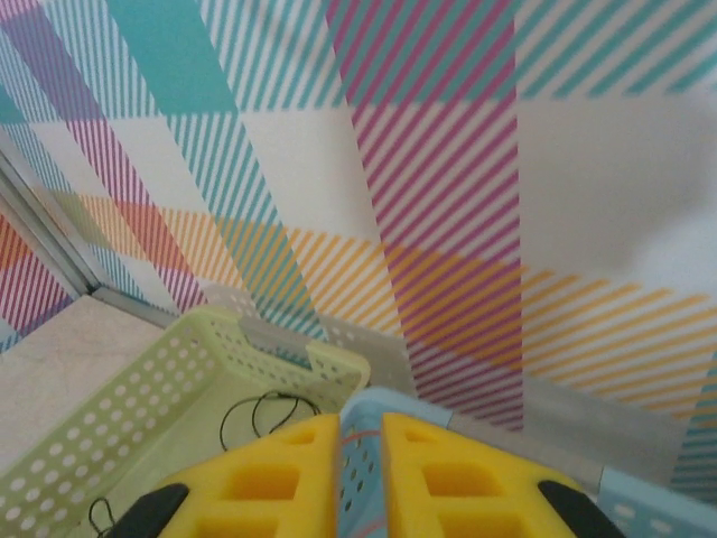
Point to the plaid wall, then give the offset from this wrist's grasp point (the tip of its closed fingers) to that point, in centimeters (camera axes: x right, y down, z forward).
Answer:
[448,168], offset (4.6, -8.6, 12.7)

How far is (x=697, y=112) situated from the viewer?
15.1cm

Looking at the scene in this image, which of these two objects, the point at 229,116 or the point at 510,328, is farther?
the point at 229,116

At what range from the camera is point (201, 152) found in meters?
0.329

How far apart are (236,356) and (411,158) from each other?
281 millimetres

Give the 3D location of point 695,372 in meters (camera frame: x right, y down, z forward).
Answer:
(0.166, 0.050, 0.212)

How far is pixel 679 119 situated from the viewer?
155mm

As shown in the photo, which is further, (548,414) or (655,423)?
(548,414)

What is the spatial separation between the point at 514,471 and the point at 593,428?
255 millimetres

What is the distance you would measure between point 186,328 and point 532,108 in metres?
0.349

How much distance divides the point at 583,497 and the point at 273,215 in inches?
11.47

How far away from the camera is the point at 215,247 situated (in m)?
0.410

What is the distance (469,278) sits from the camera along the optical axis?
257mm

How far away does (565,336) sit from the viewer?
0.244m

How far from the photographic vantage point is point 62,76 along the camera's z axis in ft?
1.227

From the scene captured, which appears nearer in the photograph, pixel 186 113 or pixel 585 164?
pixel 585 164

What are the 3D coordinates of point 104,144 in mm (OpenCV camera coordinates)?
(-231, -118, 407)

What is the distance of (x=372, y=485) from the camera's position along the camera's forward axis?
1.024 feet
